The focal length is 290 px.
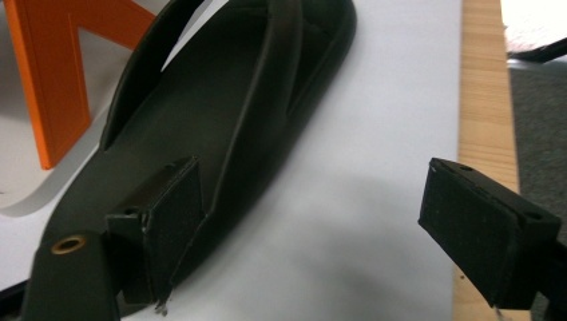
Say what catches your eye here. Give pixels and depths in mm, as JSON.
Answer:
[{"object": "orange leg", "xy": [54, 74], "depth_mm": 162}]

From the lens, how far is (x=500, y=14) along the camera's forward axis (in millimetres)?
258

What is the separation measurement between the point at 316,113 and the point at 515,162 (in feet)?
0.417

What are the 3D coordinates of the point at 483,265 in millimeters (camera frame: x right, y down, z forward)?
(51, 27, 73)

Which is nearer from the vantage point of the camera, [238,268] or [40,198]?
[238,268]

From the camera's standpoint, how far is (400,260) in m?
0.139

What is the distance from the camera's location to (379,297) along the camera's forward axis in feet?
0.431

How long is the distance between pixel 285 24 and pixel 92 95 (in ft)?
0.490

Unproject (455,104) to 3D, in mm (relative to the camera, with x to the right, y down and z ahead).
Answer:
(111, -36, 187)

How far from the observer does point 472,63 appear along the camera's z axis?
8.96 inches

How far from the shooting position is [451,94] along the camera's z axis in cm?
19.2

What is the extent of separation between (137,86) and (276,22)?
8.8 centimetres

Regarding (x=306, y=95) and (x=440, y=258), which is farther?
(x=306, y=95)

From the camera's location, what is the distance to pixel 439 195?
0.297 feet

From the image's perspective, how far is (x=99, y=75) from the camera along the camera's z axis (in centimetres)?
22.2

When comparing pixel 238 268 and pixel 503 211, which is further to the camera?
pixel 238 268

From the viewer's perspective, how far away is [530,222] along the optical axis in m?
0.061

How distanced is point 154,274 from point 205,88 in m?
0.138
